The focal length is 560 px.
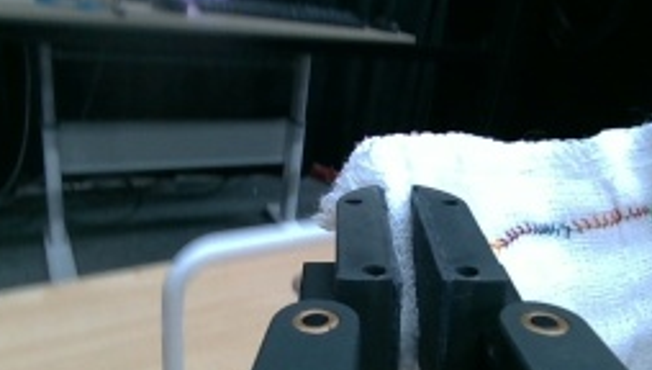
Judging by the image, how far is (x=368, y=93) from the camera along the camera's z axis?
8.137 ft

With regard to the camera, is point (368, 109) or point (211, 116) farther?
point (368, 109)

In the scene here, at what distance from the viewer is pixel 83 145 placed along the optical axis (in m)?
1.639

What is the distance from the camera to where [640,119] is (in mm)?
1274

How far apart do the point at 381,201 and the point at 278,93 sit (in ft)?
6.977

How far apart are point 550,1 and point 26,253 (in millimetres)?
1631

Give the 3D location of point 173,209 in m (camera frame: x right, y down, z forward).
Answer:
(-0.557, 0.090, 2.051)

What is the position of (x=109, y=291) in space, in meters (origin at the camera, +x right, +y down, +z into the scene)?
(-0.185, 0.091, 0.479)

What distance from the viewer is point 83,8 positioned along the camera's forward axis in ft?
3.721

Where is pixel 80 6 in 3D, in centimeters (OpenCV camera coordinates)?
(-49.5, -36.0, 114.7)

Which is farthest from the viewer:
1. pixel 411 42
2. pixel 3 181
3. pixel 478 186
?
pixel 3 181

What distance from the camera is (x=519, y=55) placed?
145.5 centimetres

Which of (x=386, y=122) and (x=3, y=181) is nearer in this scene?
(x=3, y=181)

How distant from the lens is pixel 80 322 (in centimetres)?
43.7

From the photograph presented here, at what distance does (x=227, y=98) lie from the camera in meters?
2.121

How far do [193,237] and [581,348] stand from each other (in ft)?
6.145

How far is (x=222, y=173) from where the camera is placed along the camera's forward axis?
7.539ft

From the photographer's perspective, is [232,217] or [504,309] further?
[232,217]

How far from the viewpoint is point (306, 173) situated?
8.121 ft

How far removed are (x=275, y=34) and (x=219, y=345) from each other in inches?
34.82

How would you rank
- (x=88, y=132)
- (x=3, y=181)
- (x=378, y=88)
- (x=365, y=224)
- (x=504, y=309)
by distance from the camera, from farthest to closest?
1. (x=378, y=88)
2. (x=3, y=181)
3. (x=88, y=132)
4. (x=365, y=224)
5. (x=504, y=309)

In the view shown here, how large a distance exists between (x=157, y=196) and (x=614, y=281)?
6.922 feet

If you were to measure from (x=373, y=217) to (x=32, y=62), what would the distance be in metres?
1.862
